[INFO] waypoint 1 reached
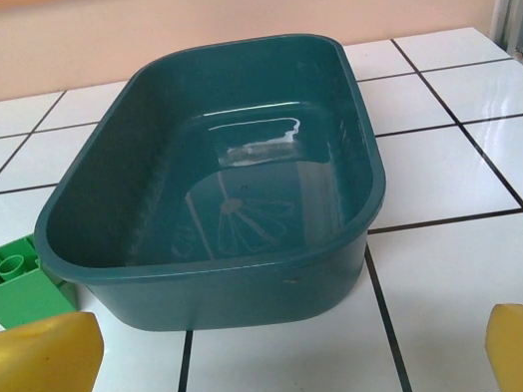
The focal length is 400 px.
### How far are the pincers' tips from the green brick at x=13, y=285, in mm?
164 mm

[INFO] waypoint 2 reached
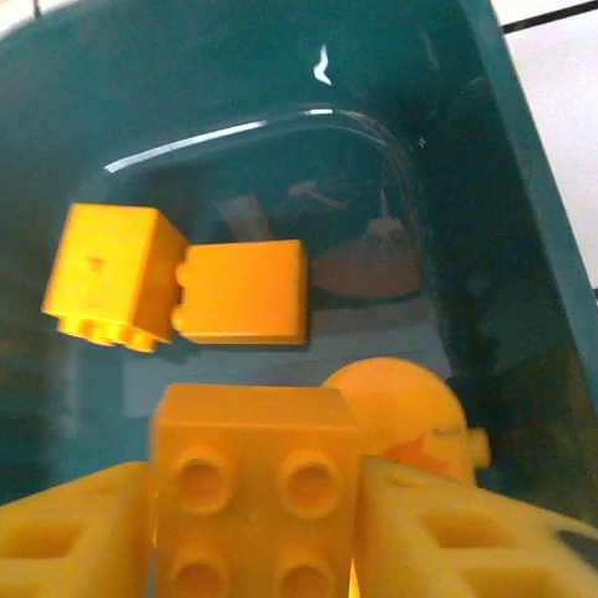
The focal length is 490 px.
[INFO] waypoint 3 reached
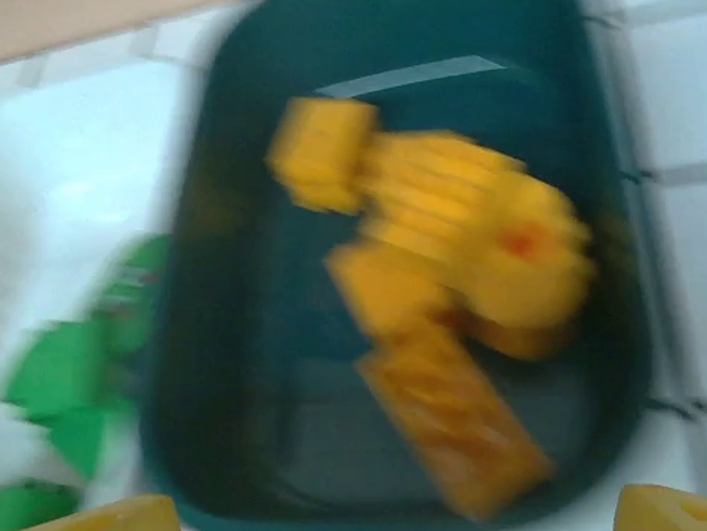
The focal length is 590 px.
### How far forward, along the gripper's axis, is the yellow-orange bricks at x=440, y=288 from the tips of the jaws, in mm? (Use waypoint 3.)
126 mm

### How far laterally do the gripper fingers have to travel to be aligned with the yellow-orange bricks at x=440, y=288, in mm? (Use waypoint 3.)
19 mm right

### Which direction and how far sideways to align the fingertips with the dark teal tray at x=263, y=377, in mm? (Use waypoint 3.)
52 mm left

